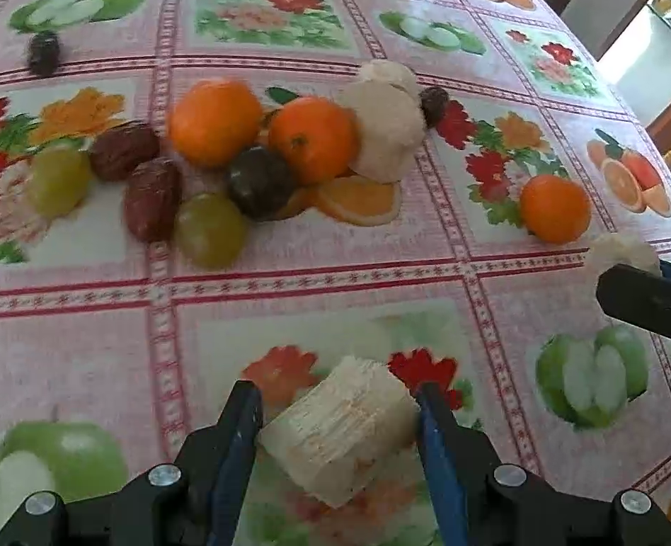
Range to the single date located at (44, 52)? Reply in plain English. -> From the viewpoint of this photo, the single date located at (44, 52) is 15.3 centimetres away.
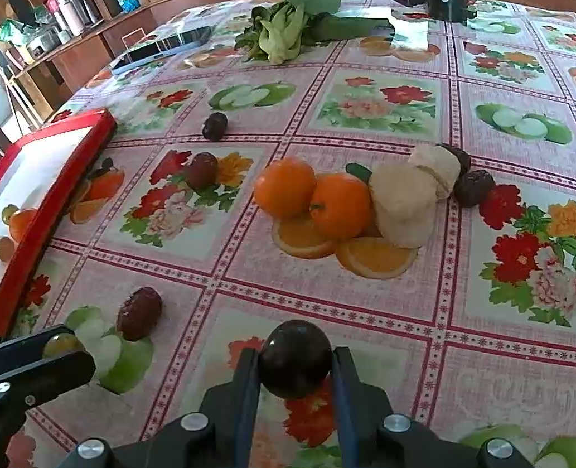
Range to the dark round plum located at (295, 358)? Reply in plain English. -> From the viewpoint of this photo, the dark round plum located at (295, 358) is 10.7 centimetres away.
